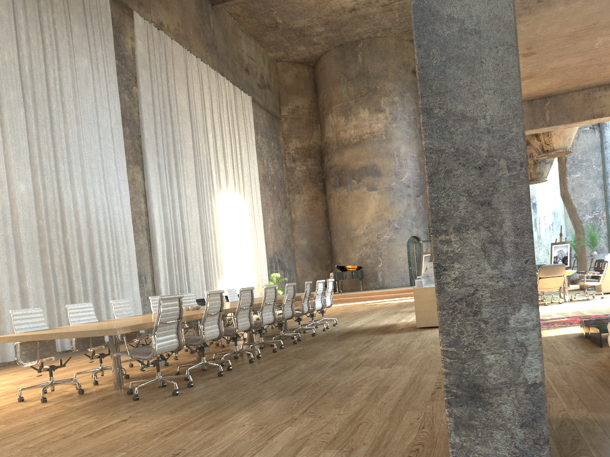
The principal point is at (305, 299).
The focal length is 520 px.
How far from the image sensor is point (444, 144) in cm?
244

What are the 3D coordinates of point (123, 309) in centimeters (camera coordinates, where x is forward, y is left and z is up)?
(763, 264, -14)

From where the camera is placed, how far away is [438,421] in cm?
354

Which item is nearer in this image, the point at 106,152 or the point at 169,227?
the point at 106,152

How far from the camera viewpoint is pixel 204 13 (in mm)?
18236

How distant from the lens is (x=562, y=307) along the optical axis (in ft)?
34.7

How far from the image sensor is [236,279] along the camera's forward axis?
61.2 ft

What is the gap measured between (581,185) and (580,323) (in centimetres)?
996

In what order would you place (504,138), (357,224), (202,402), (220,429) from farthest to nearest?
(357,224), (202,402), (220,429), (504,138)

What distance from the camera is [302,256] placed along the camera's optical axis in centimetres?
2532

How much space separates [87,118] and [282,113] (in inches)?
570

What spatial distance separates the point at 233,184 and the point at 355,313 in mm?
7425

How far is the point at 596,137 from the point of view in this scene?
1464cm

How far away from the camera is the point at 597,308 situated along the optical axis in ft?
32.2

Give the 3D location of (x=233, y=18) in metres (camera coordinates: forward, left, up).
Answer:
(20.50, 2.81, 11.02)

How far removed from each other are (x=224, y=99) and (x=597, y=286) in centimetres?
1359

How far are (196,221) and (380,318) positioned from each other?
7.12 meters

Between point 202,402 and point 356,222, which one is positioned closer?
point 202,402

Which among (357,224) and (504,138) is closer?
(504,138)

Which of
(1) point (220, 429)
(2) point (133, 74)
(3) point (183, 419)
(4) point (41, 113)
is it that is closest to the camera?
(1) point (220, 429)

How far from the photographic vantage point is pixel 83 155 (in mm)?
11664

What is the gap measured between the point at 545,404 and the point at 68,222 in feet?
35.8

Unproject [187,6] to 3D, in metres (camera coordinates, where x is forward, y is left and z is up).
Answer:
(17.19, 3.84, 9.61)
